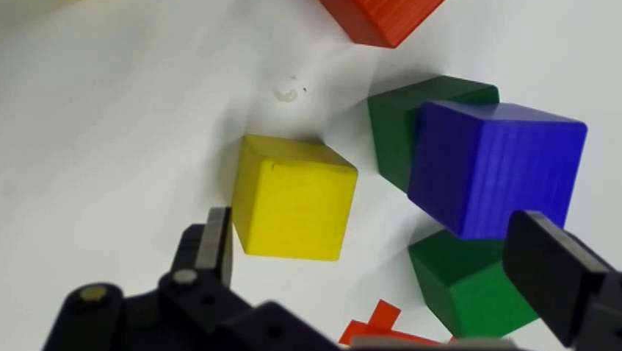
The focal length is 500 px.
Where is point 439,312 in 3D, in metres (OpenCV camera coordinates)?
(0.078, 0.084, 0.321)

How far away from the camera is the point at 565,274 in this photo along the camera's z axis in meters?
0.135

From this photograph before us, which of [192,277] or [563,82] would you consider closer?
[192,277]

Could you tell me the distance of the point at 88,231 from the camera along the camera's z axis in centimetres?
26.6

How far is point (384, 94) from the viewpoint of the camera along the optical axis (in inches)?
11.26

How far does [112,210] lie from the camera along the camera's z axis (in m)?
0.266

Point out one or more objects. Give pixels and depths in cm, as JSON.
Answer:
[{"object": "dark green cube", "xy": [396, 139], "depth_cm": 26.2}, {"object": "bright green cube", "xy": [483, 302], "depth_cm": 29.1}, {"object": "streaked blue cube", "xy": [519, 173], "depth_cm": 21.3}, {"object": "smooth yellow cube", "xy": [298, 210], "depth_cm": 24.2}]

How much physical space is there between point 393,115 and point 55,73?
0.558 feet

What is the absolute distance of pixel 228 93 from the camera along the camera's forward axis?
10.43 inches

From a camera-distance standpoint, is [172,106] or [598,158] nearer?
[172,106]

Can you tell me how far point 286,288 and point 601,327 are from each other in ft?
0.751

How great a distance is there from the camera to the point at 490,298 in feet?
0.955

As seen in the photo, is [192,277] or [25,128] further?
[25,128]

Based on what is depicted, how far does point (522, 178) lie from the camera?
214 millimetres

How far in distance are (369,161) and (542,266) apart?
16.2cm

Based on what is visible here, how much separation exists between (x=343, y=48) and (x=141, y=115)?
11.4 centimetres

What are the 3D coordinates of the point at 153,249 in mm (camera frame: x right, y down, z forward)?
(-89, 42, 280)

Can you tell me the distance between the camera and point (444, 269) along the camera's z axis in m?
0.297
